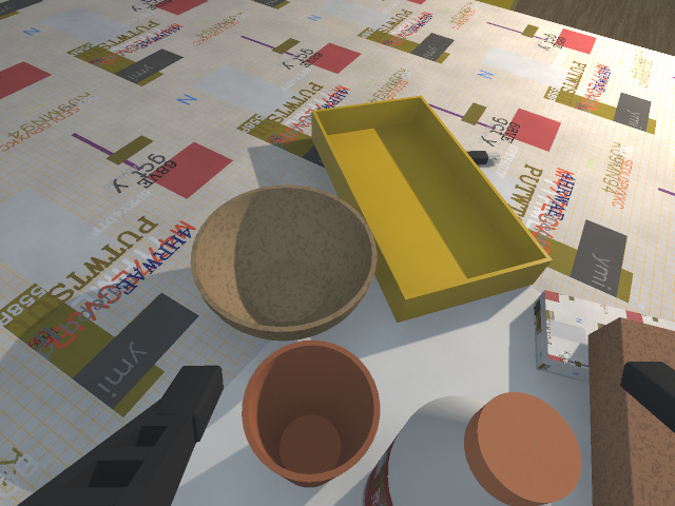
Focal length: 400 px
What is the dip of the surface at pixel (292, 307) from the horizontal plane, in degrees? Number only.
0

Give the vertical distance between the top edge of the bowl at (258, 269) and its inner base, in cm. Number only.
6

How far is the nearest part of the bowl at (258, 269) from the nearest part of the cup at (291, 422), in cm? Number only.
3

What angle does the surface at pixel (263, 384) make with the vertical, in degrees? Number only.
6

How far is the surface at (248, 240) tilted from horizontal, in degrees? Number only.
52

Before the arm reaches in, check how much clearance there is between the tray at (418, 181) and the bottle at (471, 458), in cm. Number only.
10

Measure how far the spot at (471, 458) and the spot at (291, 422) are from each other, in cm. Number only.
18

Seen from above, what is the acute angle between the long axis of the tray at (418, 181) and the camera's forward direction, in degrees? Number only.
23

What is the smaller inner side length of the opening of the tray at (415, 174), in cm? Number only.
13

